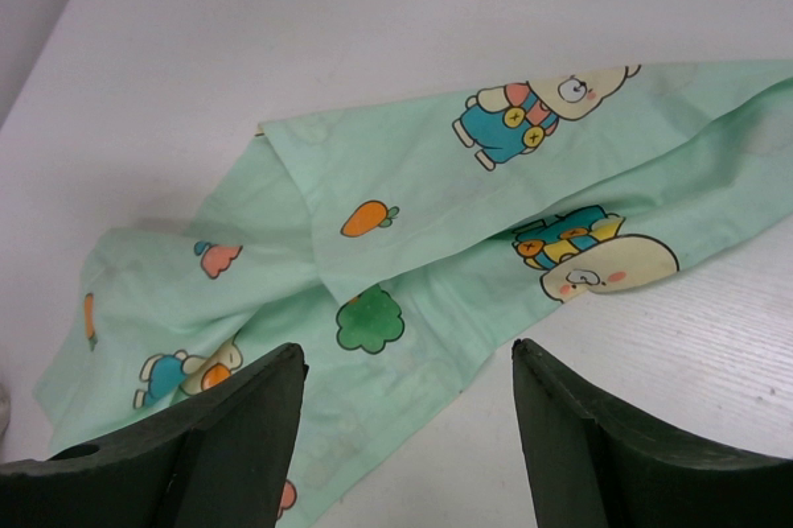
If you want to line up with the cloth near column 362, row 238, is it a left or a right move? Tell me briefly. Easy: left.
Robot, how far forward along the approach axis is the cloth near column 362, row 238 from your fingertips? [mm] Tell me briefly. I'd say 149 mm.
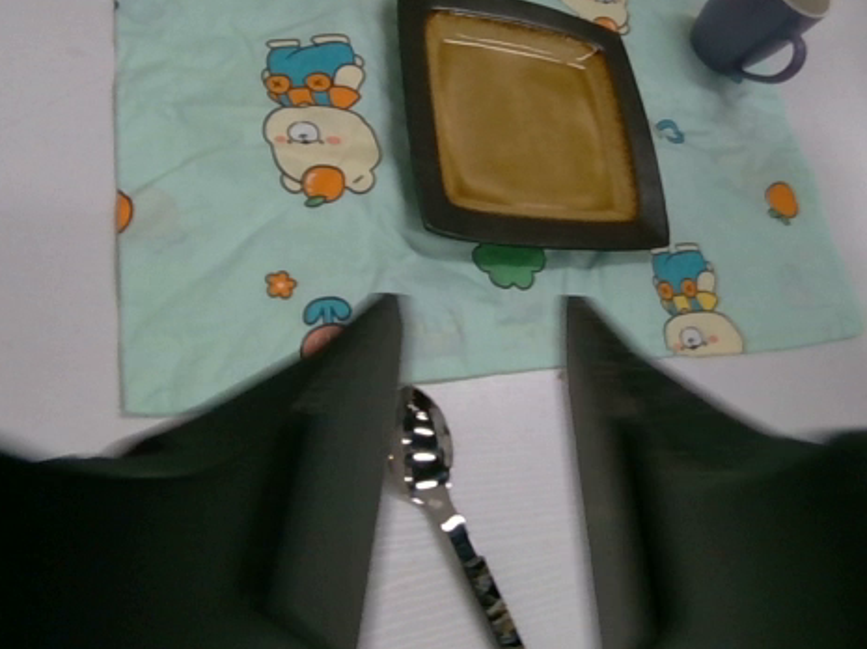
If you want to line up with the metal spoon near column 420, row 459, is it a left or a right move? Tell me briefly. Easy: left.
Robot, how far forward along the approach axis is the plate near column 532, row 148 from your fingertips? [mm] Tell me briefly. I'd say 289 mm.
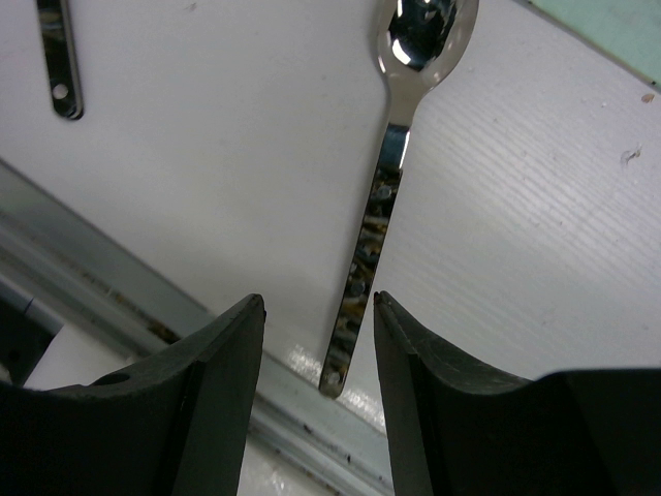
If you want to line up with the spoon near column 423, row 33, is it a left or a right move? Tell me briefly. Easy: right.
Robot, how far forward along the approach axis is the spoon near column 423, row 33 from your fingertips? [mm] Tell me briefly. I'd say 98 mm.
